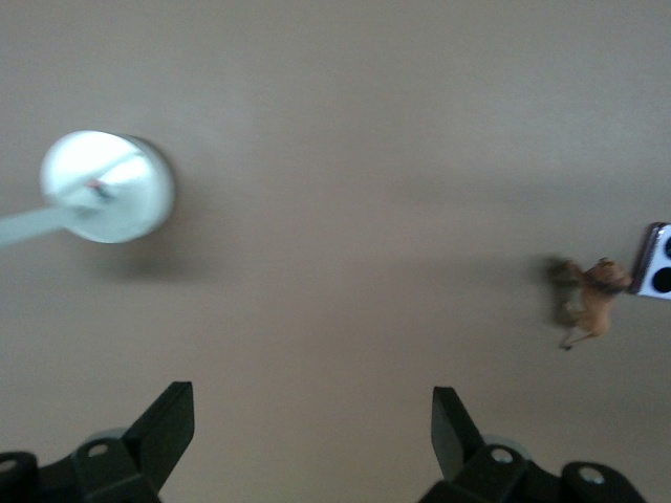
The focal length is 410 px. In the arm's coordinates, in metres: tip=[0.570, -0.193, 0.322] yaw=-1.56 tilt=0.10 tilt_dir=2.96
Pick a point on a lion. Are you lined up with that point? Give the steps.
Lion: pixel (593, 303)
Where the gripper would land: (334, 259)
Offset right in the image ≈ 0.283 m
Offset up in the image ≈ -0.046 m
Image right, in the arm's axes = (cos(yaw), sin(yaw)) = (cos(-1.56), sin(-1.56)) = (0.011, -1.000)
Image up, in the arm's axes = (-sin(yaw), cos(yaw)) = (1.000, 0.011)
Move = offset right * image right + offset up * image up = 0.283 * (0.011, -1.000) + (-0.046) * (1.000, 0.011) = (-0.043, -0.284) m
Goal = tip + move = (0.570, -0.193) + (-0.043, -0.284) = (0.527, -0.477) m
Distance to move = sqrt((-0.043)^2 + (-0.284)^2) = 0.287 m
Lined up (within 0.02 m)? 0.287 >= 0.02, so no
